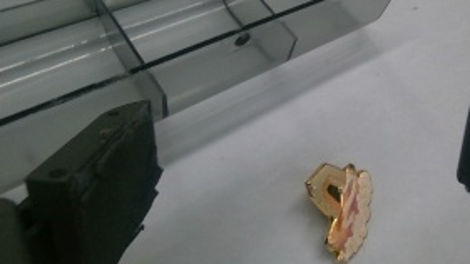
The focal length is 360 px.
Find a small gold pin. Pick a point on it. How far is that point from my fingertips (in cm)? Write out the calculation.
Where the fingertips would meet: at (303, 120), depth ≈ 11.2 cm
Small gold pin: at (342, 209), depth ≈ 13.4 cm
Ahead = object depth - fingertip depth = 13.4 - 11.2 = 2.2 cm
Right of the fingertips ≈ 1.6 cm
Down from the fingertips ≈ 3.3 cm
Distance = √(ahead² + right² + down²) = √(2.2² + 1.6² + 3.3²) = 4.3 cm
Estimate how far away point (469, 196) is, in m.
0.155
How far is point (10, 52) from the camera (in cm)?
14.7
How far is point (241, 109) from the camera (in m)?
0.158
